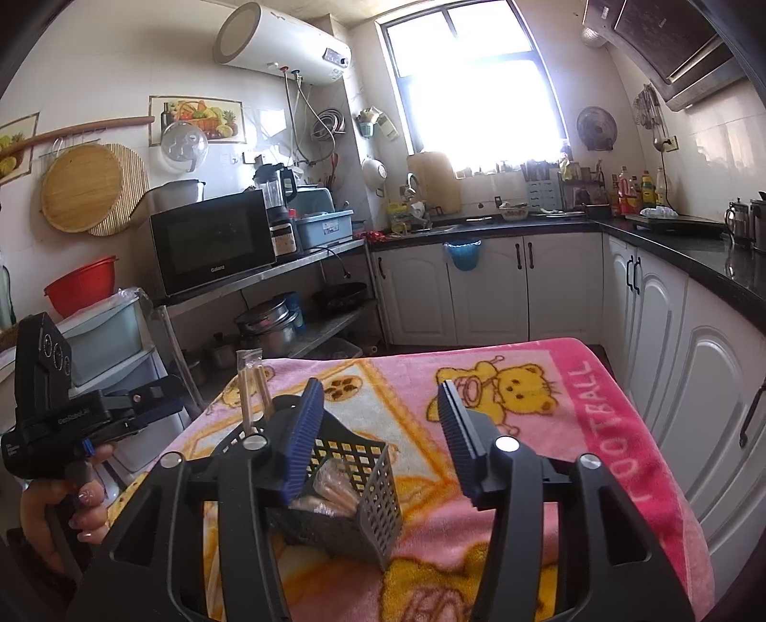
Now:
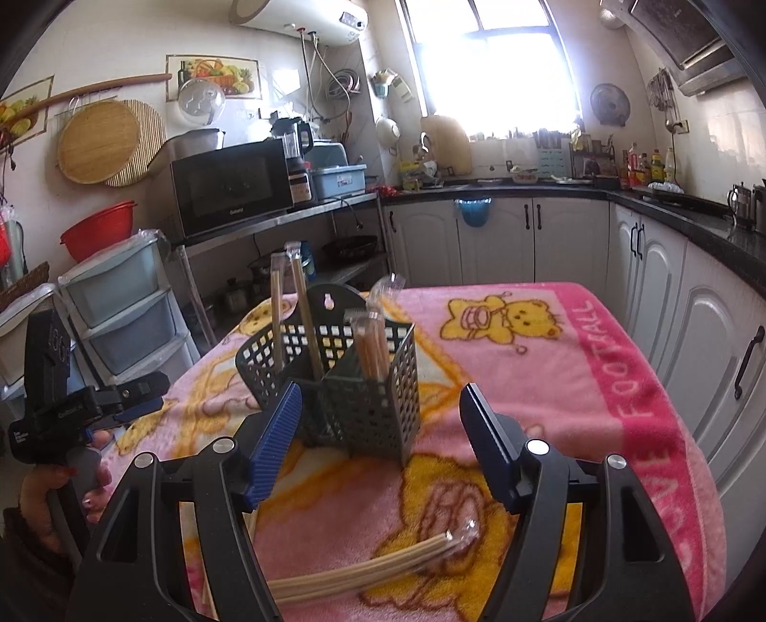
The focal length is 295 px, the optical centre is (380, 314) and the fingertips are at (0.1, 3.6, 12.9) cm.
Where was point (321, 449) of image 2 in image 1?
[302, 548]
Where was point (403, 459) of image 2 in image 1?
[383, 564]
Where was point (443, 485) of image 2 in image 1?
[423, 590]
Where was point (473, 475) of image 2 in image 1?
[454, 581]
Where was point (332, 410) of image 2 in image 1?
[310, 515]
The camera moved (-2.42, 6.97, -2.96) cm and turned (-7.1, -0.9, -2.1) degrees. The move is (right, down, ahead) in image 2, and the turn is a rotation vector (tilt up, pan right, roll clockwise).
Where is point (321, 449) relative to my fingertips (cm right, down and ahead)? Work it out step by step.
In image 1: (302, 548)
Lens distortion: too large to triangulate
Estimated depth ≈ 29.3 cm
Right of the camera ≈ -6.4 cm
Down from the camera ≈ 14.8 cm
Offset = (right, down, depth) - fingertips = (-6.4, 14.8, 29.3) - (0.1, 3.6, 12.9) = (-6.5, 11.2, 16.4) cm
Would the fingertips close on that exact spot? no
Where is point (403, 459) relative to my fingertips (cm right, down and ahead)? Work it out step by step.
In image 1: (383, 564)
Lens distortion: too large to triangulate
Estimated depth ≈ 25.5 cm
Right of the camera ≈ 2.2 cm
Down from the camera ≈ 13.8 cm
Offset = (right, down, depth) - fingertips = (2.2, 13.8, 25.5) - (0.1, 3.6, 12.9) = (2.1, 10.2, 12.6) cm
Would the fingertips close on that exact spot? no
